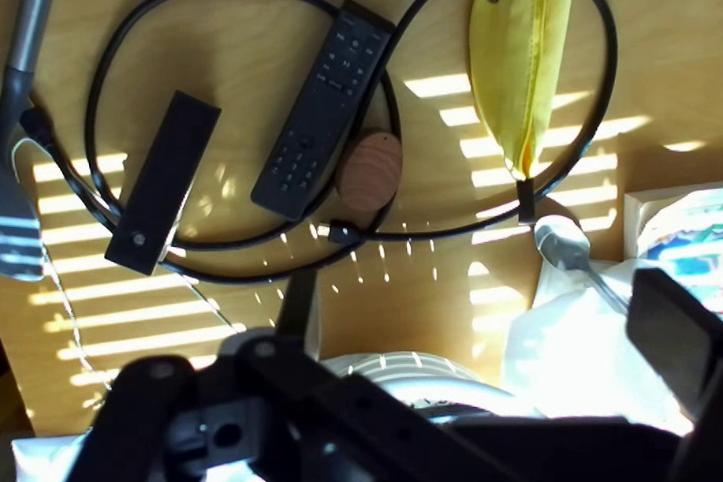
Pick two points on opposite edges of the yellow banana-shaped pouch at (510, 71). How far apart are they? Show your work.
Physical span ≈ 7.6 cm
Edge pixels: (467, 65), (558, 79)
Span in the image = √((558 − 467)² + (79 − 65)²) = 92 px
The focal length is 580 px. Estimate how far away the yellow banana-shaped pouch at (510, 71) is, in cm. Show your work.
Depth = focal length × physical span / span in the image = 580 × 7.6 / 92 = 47.9 cm
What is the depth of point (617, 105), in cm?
51.0
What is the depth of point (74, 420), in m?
0.555
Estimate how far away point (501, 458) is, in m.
0.086
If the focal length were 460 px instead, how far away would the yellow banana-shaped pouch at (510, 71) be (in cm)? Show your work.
Depth = focal length × physical span / span in the image = 460 × 7.6 / 92 = 38.0 cm
